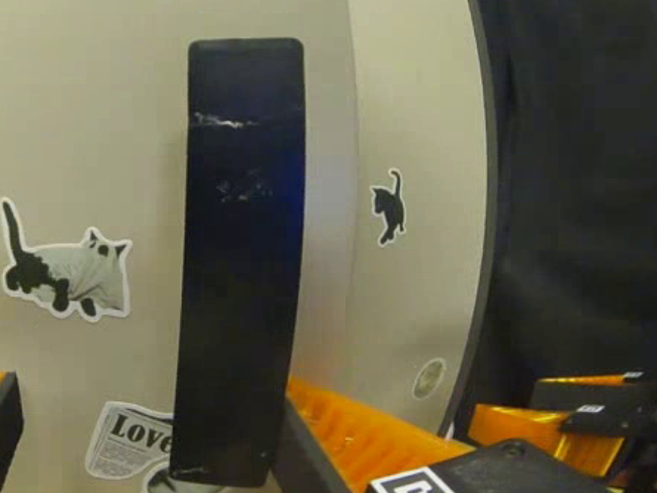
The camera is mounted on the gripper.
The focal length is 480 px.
<question>The spot at pixel 312,459 or the spot at pixel 138,315, which one's closer?
(a) the spot at pixel 138,315
(b) the spot at pixel 312,459</question>
<answer>(b)</answer>
<question>What depth does the camera see the spot at pixel 146,112 at?
(a) 12.7cm
(b) 18.1cm
(c) 6.2cm
(d) 8.9cm</question>
<answer>(a)</answer>
<question>What's the distance to the spot at pixel 127,174 from the camera position?
(a) 7.2cm
(b) 12.9cm</question>
<answer>(b)</answer>
<question>How far is the spot at pixel 53,226 to the spot at pixel 138,315?
(a) 4.2cm
(b) 2.3cm</question>
<answer>(a)</answer>
